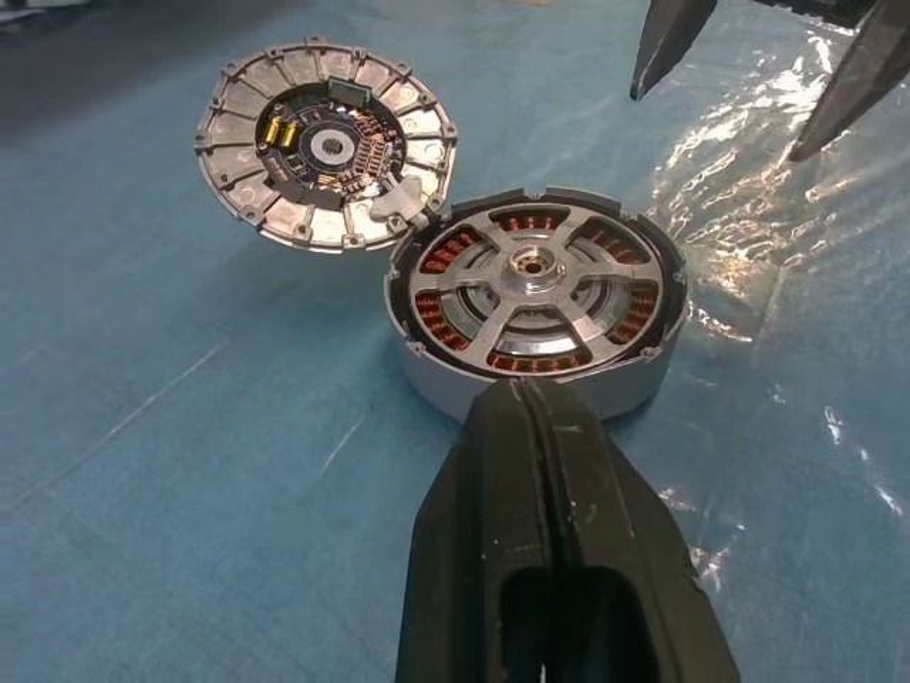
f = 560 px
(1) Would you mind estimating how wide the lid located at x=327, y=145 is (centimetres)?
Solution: Roughly 9.1cm
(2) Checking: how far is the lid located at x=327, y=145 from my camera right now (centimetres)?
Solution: Roughly 20.7cm
